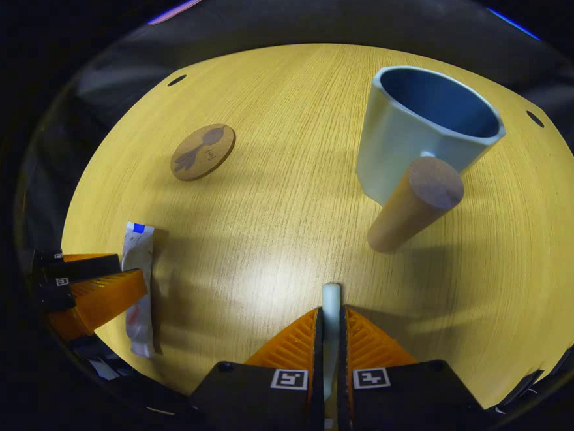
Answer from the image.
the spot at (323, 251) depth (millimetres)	148
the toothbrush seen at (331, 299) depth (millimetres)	127
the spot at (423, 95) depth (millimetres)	95
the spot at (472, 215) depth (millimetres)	131
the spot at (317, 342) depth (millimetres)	89
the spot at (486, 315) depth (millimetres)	95
